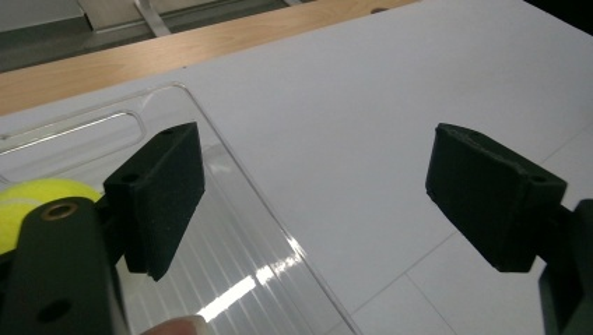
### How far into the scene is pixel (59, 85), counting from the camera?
About 13.2 inches

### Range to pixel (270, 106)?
About 12.3 inches

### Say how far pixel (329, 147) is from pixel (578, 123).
About 12.2 inches

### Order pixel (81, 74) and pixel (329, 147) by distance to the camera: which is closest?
Pixel (329, 147)

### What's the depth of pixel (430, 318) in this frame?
About 8.1 inches

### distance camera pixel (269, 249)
About 8.7 inches

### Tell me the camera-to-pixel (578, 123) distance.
About 14.0 inches

